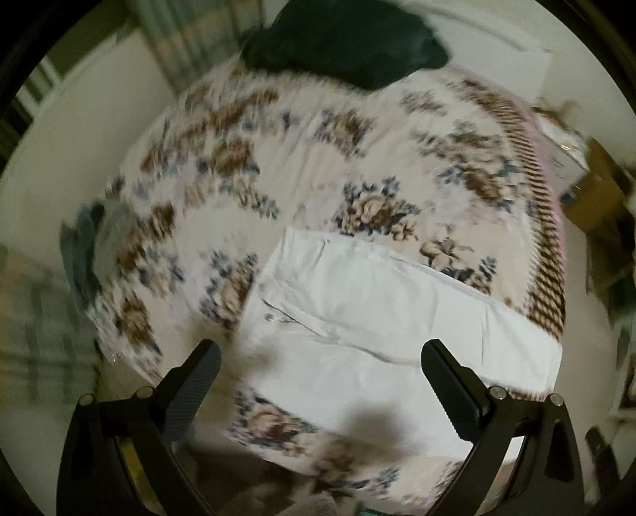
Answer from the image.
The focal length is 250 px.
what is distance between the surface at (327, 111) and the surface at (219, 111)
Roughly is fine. 0.52 meters
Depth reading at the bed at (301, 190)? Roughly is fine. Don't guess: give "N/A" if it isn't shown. 0.75 meters
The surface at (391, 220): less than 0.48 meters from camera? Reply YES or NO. NO
